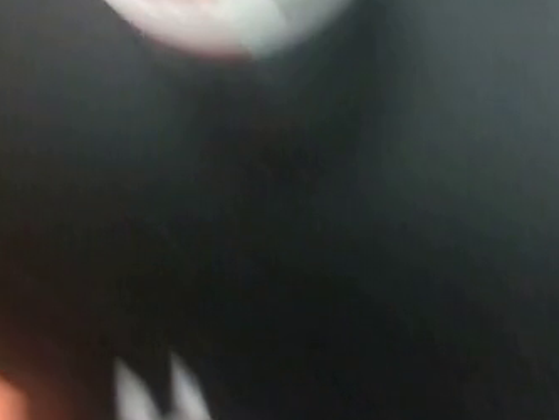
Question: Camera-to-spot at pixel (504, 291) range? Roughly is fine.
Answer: 329 mm

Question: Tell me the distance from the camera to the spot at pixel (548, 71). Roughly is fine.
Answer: 361 mm

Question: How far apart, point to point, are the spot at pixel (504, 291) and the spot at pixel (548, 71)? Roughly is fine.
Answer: 86 mm

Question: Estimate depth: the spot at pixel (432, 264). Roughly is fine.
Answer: 334 mm

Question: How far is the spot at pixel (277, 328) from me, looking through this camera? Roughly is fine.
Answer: 330 mm

